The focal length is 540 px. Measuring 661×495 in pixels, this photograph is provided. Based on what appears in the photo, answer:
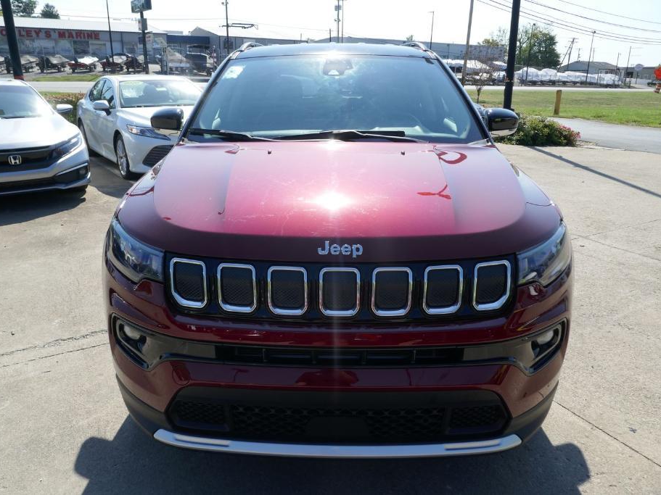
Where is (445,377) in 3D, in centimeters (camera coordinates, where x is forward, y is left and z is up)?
(181, -38, -43)

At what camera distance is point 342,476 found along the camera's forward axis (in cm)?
234

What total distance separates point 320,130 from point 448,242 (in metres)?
1.36

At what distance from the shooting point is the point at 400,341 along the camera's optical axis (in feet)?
5.93

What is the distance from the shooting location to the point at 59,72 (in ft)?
175

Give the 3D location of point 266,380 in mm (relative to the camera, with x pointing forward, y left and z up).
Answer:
(1794, 212, -440)

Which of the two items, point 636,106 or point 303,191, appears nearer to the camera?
point 303,191

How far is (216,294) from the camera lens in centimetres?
184

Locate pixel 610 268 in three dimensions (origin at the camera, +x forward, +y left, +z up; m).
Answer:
(4.91, -2.50, -0.19)

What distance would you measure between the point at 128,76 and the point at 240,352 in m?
8.88

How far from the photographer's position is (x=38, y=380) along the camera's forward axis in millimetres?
3032

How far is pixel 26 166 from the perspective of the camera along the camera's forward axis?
6.36 metres

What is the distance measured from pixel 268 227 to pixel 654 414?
2.30 metres

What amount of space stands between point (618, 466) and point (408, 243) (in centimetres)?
155

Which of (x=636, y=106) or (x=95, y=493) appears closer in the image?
(x=95, y=493)

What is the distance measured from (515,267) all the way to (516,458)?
3.55ft

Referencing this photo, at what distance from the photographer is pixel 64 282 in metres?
4.40

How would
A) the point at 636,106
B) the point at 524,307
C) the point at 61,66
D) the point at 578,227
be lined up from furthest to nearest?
the point at 61,66, the point at 636,106, the point at 578,227, the point at 524,307

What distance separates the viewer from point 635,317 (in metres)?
3.95

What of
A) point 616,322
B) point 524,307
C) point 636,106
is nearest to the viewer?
point 524,307

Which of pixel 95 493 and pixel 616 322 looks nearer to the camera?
pixel 95 493

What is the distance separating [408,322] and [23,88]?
8057 mm

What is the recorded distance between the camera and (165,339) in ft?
6.13
